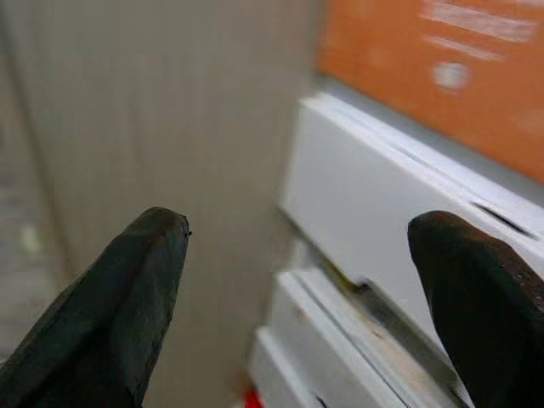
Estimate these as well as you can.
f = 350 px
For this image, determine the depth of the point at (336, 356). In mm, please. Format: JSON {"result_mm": 454}
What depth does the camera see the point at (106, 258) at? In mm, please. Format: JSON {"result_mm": 69}
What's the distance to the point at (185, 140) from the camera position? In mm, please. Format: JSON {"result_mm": 323}
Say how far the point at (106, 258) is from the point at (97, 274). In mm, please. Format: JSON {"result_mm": 5}
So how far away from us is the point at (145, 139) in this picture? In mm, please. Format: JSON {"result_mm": 300}
